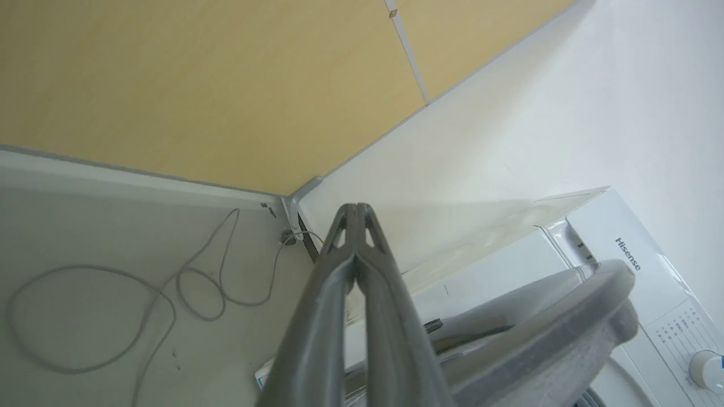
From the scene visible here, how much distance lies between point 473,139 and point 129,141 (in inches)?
40.14

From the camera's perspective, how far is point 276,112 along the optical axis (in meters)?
0.668

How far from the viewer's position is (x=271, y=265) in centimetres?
101.8

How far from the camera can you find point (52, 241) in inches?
20.66

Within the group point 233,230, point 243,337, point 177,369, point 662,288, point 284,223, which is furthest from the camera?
point 284,223

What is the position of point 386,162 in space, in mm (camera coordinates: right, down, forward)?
(107, -138, 1161)

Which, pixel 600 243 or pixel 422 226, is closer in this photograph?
pixel 600 243

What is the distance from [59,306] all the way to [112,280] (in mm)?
105

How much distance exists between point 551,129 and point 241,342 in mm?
1154

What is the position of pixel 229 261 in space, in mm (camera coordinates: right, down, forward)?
(-414, 210, 877)

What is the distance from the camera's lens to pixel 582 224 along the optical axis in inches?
18.26

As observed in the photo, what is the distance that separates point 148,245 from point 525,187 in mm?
1153

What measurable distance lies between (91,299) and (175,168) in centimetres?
32.6

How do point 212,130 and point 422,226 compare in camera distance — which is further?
point 422,226

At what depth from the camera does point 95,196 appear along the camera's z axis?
2.113 feet

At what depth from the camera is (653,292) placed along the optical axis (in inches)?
16.07

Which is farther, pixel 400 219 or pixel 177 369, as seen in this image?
pixel 400 219

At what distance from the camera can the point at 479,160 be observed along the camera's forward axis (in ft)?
3.346

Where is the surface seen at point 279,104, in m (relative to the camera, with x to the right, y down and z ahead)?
(-0.190, -0.214, 0.648)

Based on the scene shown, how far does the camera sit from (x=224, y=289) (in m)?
0.794

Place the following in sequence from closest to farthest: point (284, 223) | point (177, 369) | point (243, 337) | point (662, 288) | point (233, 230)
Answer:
point (662, 288), point (177, 369), point (243, 337), point (233, 230), point (284, 223)

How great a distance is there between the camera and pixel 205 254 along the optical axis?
2.678ft

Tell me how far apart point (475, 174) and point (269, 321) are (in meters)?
0.865
